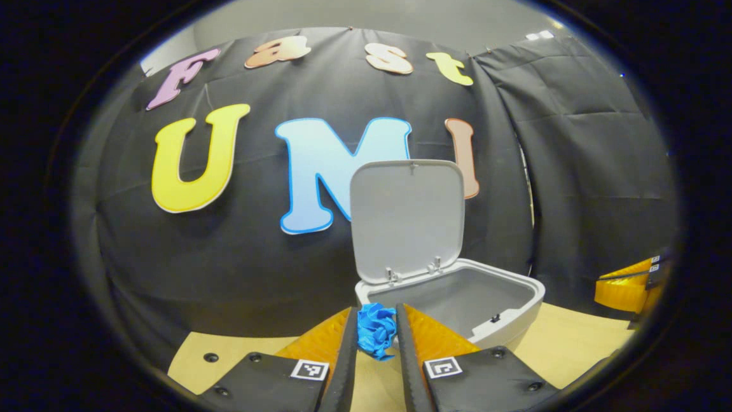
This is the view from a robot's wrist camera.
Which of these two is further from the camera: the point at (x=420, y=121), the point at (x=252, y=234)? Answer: point at (x=420, y=121)
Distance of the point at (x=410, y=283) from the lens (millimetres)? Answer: 314
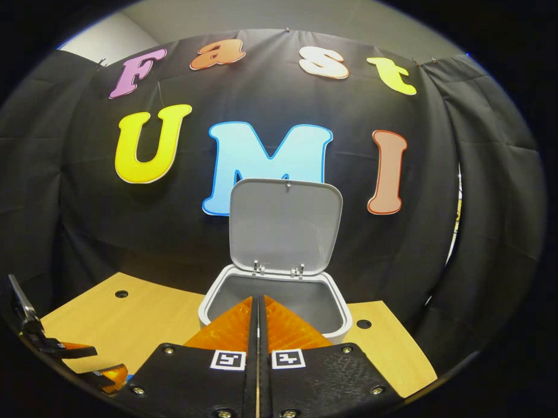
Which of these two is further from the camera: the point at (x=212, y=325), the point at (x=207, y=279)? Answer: point at (x=207, y=279)
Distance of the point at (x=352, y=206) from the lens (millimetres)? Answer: 531
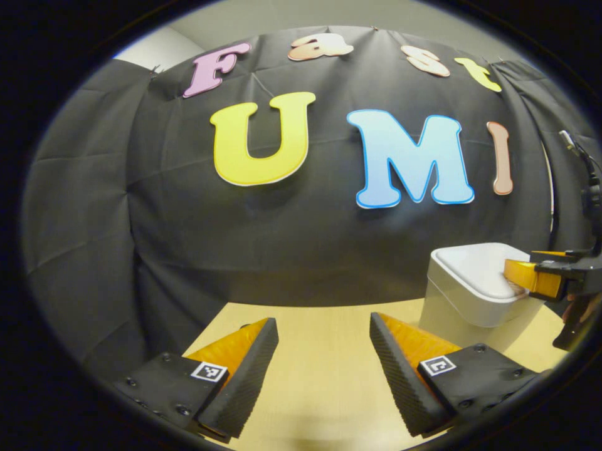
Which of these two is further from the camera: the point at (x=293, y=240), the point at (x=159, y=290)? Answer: point at (x=159, y=290)
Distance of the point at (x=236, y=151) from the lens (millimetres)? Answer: 575
